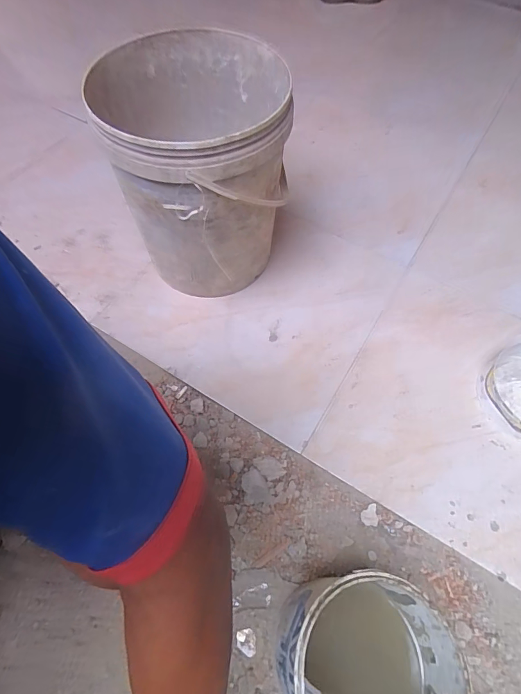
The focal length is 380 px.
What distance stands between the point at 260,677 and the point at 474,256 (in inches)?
34.54

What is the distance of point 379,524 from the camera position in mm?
617

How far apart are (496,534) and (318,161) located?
91.4 cm

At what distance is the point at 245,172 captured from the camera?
1.786 ft

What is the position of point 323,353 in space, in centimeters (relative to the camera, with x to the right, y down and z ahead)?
(12.3, 1.2, 75.6)

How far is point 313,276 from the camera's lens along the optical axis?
32.44 inches

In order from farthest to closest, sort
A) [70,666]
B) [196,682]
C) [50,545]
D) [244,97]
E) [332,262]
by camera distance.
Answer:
[332,262], [244,97], [70,666], [196,682], [50,545]

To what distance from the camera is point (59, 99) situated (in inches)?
54.84

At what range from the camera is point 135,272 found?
83.7 centimetres

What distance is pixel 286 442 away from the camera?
2.241ft

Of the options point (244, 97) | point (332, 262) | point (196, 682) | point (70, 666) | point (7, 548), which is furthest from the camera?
point (332, 262)

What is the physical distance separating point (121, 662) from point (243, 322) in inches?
22.34

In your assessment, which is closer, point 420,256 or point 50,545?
point 50,545

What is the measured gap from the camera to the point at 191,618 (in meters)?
0.220

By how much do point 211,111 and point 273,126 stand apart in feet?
0.920

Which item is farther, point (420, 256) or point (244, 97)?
point (420, 256)

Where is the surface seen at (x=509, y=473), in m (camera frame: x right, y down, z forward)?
(0.422, 0.213, 0.650)

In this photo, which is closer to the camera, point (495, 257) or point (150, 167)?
point (150, 167)

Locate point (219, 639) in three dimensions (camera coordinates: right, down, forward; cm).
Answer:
(-2.5, 17.6, 23.2)

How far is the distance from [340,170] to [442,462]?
76.3cm

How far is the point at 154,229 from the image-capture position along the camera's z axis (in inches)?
26.72

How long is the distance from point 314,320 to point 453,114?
764mm

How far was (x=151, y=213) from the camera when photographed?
0.622 meters
